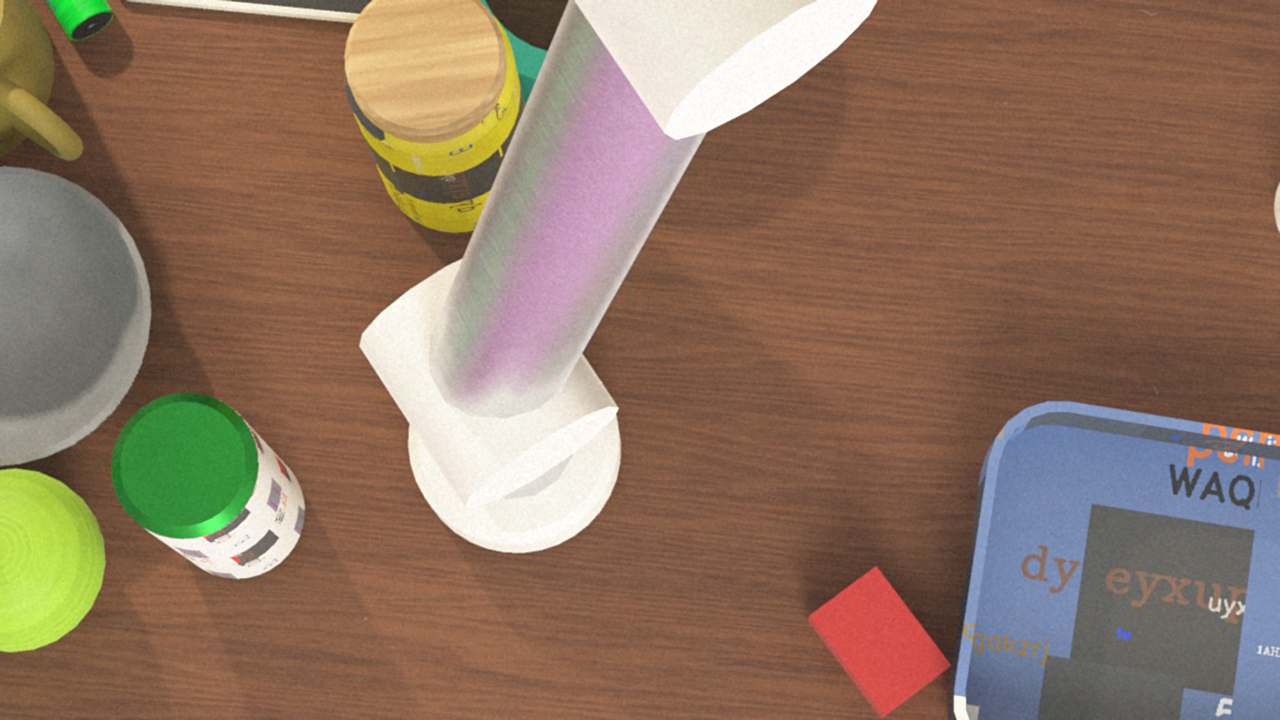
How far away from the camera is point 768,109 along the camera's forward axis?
1227 millimetres

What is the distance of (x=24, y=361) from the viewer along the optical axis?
1210 mm

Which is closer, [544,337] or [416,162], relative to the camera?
[544,337]

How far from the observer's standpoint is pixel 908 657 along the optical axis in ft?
3.818

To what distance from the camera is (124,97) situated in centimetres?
123.3

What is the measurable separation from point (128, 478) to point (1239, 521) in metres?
0.437

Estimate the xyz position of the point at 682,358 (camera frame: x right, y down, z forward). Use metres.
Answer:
(0.017, -0.001, 1.208)

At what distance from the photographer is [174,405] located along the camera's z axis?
1.073 meters

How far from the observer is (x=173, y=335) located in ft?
3.985

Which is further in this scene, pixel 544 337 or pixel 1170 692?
pixel 1170 692

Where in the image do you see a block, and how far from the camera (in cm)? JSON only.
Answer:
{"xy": [878, 642], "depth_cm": 116.5}

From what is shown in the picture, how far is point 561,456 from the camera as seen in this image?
1.053 meters

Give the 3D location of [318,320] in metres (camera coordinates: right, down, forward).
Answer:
(-0.130, -0.016, 1.214)

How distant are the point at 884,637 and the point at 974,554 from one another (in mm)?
48

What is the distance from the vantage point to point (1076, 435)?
119.6 centimetres

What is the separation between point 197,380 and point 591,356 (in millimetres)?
160

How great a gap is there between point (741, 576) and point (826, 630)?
0.045 metres

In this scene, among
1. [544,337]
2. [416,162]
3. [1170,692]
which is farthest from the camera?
[1170,692]
